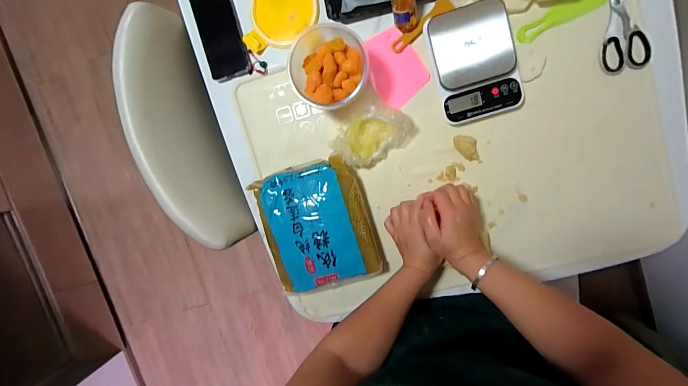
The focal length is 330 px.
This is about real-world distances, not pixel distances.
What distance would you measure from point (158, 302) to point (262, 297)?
49.5cm

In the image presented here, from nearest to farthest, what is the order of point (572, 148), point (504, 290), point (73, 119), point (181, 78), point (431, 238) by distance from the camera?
1. point (504, 290)
2. point (431, 238)
3. point (572, 148)
4. point (181, 78)
5. point (73, 119)

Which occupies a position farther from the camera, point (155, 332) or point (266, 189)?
point (155, 332)

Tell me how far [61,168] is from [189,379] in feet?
3.651

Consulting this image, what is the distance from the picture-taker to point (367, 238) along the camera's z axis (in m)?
0.581

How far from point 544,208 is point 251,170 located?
53.9 centimetres

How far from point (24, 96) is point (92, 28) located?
0.503 m

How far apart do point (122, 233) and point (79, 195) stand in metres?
0.251

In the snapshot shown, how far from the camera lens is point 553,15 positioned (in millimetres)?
531

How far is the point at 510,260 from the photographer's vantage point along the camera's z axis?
1.924 ft

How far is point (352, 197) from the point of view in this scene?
0.571 metres

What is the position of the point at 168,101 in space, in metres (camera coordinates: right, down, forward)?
(-0.330, -0.173, 0.614)

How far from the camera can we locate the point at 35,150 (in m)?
1.465

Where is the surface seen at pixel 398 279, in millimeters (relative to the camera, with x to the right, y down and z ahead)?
(85, 135, 508)

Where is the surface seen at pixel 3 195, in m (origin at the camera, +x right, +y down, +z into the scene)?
(-1.490, 0.010, 1.429)

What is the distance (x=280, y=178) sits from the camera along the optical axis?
22.96 inches

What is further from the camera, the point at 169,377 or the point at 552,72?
the point at 169,377

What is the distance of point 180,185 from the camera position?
24.00 inches

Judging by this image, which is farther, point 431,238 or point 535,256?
point 535,256

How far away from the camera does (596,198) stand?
560mm

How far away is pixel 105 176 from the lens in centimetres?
142.1

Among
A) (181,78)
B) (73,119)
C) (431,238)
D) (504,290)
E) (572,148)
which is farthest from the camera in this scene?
(73,119)

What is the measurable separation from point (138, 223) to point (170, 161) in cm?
103.6
